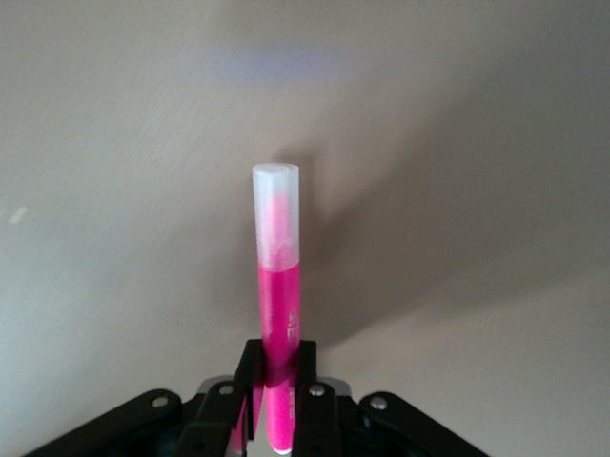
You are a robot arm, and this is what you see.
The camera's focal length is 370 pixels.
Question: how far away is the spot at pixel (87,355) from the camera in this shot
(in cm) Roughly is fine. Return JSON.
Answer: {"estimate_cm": 19}

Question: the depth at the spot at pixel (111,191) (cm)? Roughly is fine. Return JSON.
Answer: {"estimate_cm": 15}

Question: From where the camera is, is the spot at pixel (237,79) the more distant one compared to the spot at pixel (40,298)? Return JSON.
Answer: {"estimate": false}

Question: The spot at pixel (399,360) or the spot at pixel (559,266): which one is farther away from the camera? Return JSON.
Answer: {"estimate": "spot at pixel (399,360)"}

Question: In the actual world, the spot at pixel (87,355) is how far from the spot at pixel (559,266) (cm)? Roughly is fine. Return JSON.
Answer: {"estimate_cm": 23}

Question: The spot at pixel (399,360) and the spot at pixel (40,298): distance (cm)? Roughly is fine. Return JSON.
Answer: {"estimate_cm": 18}

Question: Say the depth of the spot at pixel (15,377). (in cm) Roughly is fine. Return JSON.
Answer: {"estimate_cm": 20}

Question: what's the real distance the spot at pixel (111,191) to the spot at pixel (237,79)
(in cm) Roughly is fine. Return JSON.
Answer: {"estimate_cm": 7}

